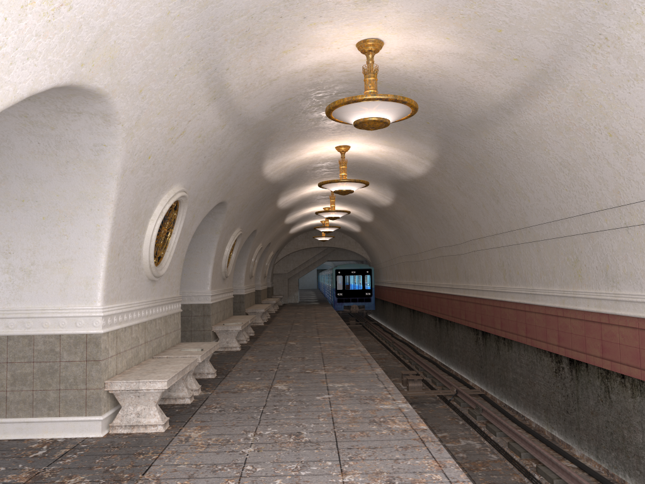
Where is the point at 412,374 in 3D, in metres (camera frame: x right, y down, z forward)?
(2.11, 3.12, 13.15)

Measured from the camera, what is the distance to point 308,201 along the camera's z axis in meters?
18.2

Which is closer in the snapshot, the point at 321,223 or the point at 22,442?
the point at 22,442

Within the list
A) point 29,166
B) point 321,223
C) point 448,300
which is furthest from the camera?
point 321,223

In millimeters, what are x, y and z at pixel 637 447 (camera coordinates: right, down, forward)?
(3564, 2318, 6315)

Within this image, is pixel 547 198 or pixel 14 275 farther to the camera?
pixel 547 198

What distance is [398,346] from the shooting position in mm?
18661

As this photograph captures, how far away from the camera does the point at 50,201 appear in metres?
5.23

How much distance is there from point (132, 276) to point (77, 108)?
7.86ft

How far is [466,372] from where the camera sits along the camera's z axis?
43.3 feet

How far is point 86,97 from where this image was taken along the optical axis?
13.8 feet

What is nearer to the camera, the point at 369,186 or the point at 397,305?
the point at 369,186

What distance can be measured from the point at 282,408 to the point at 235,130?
11.7 feet

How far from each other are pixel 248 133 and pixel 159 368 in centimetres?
348

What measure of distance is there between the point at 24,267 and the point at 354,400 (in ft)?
12.6

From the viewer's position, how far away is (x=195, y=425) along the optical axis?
5657mm

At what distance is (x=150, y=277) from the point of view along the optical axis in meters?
6.86

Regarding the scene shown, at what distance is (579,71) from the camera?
525 centimetres

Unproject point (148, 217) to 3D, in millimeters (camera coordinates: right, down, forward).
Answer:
(-1994, -286, 6418)

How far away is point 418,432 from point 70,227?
12.6 ft

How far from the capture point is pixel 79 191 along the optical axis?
517 centimetres

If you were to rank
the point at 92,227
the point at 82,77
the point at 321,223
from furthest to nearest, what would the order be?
the point at 321,223
the point at 92,227
the point at 82,77

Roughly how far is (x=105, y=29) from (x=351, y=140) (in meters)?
7.13
